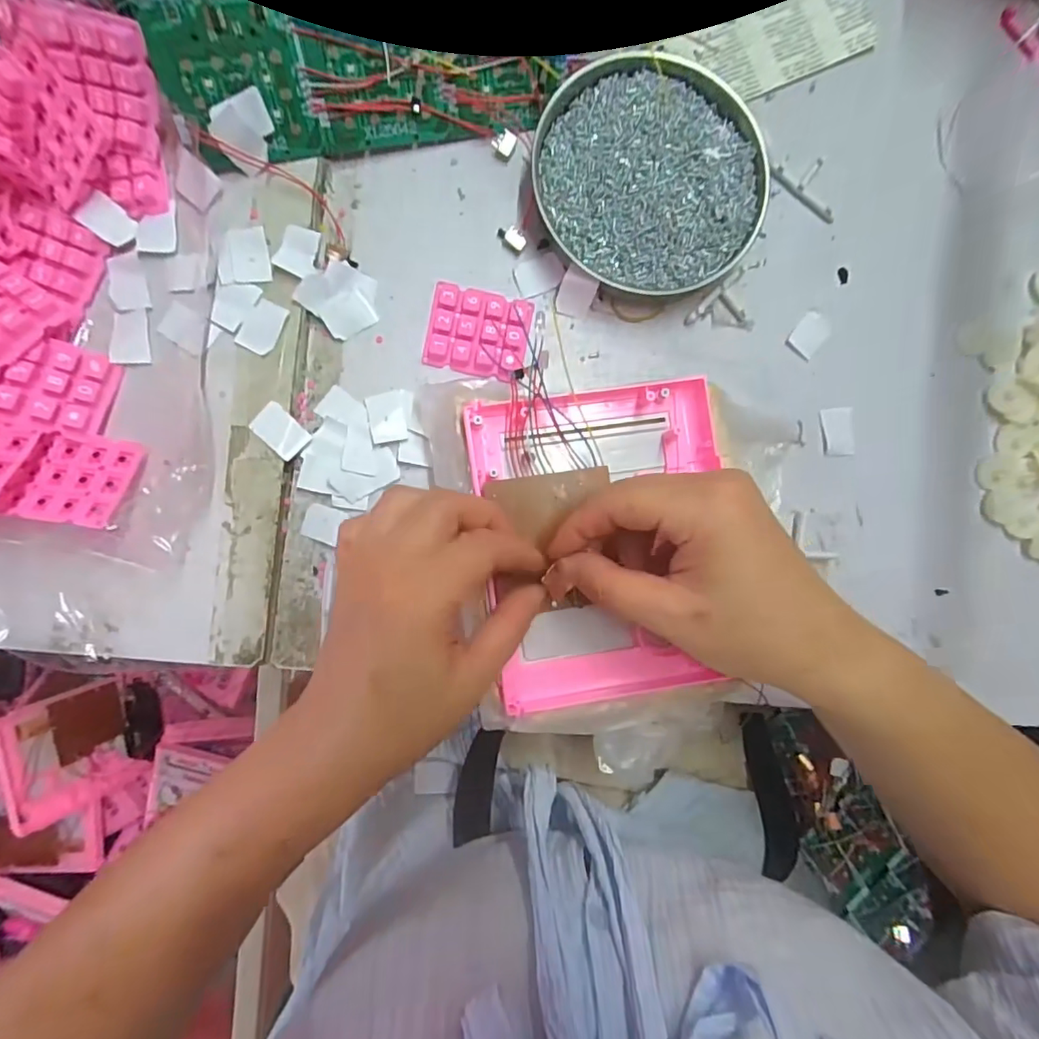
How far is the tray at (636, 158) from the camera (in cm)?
32.5
